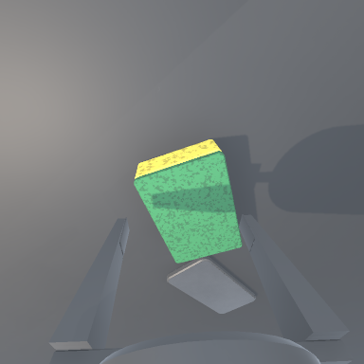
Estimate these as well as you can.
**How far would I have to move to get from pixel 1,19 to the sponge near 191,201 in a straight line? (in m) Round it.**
0.17

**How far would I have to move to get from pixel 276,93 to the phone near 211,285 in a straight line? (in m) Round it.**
0.25

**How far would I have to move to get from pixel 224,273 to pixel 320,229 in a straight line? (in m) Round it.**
0.13

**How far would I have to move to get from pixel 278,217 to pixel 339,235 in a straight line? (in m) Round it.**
0.10

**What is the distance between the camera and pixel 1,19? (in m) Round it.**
0.11

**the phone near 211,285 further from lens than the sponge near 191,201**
Yep.

